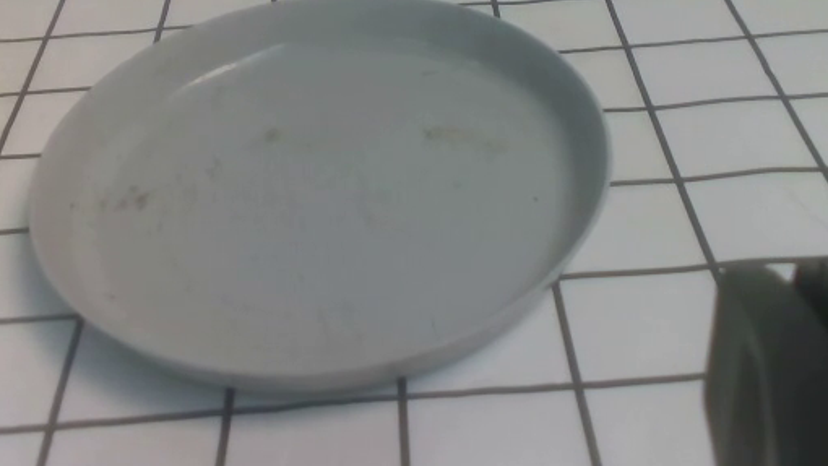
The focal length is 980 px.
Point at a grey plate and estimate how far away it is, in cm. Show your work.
Pixel: (307, 189)
Endpoints: (30, 194), (606, 194)
Apparent span = 606 - 30 = 576 px
Physical span ~ 18.5 cm
Distance from the camera = focal length * physical span / apparent span = 980 * 18.5 / 576 = 31.5 cm
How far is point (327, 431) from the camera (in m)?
0.261
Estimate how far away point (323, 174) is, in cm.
34.1
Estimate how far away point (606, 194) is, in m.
0.307
